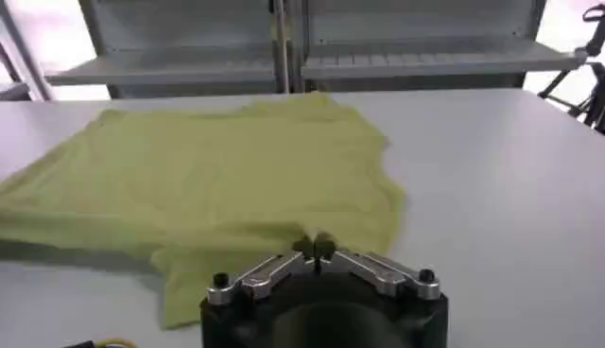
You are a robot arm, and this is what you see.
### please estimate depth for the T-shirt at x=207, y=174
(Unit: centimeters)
Close to 41.3 cm.

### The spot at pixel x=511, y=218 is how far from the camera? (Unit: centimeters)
The spot at pixel x=511, y=218 sits about 32.0 cm away.

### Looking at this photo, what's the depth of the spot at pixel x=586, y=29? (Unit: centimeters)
I'd say 123.6 cm.

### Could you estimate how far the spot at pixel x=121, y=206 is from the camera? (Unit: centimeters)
Looks like 35.9 cm.

